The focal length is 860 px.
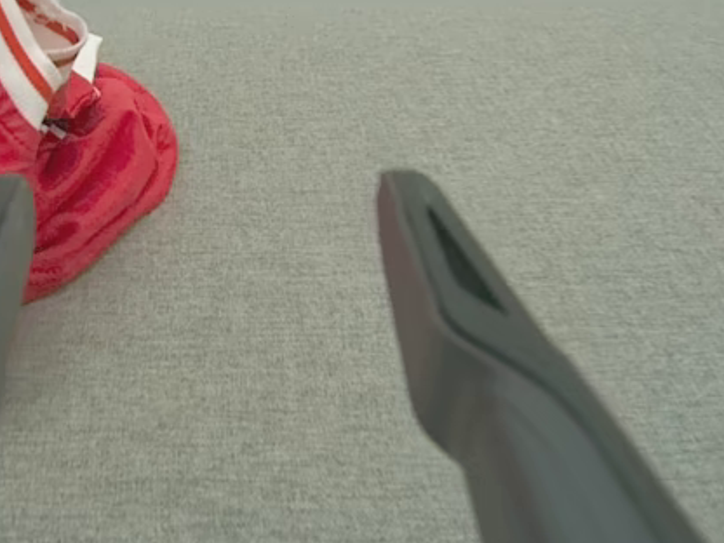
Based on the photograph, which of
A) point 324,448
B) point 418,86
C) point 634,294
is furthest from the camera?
point 418,86

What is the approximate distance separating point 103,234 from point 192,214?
0.117ft

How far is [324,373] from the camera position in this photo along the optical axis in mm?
253

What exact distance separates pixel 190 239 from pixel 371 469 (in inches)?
3.81

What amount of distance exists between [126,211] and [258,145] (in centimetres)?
7.1

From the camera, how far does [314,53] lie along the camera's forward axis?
401 mm

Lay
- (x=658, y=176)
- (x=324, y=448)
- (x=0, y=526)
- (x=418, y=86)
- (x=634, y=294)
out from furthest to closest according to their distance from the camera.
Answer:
(x=418, y=86), (x=658, y=176), (x=634, y=294), (x=324, y=448), (x=0, y=526)

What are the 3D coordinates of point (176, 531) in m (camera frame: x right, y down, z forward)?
(-0.045, 0.062, 0.213)

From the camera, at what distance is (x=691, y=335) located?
0.285 m

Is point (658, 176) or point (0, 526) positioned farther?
point (658, 176)

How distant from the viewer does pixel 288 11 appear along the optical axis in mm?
445

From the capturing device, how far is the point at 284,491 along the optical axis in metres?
0.226

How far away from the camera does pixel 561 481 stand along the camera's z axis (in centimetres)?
7.6

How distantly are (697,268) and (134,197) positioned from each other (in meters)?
0.183

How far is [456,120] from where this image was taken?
14.22 inches

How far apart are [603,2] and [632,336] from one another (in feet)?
0.873

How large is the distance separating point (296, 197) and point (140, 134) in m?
0.063

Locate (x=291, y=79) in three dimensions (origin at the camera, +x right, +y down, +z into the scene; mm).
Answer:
(-30, -84, 376)

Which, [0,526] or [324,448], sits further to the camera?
[324,448]

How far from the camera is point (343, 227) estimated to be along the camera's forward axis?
0.300 meters

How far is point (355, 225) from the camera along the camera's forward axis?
30.1cm

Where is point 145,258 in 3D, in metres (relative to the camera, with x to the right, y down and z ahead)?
(-0.070, -0.003, 0.275)

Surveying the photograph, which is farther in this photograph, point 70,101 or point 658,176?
point 658,176
